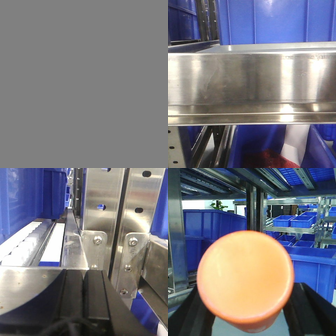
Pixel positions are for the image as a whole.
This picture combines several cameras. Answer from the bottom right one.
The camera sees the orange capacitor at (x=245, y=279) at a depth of 8.0 centimetres.
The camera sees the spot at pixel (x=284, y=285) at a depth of 7.8 centimetres.
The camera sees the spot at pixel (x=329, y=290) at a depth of 50.2 centimetres.
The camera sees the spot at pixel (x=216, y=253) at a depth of 8.5 centimetres.
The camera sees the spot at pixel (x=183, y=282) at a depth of 57.3 centimetres.
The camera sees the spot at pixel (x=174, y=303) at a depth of 52.7 centimetres.
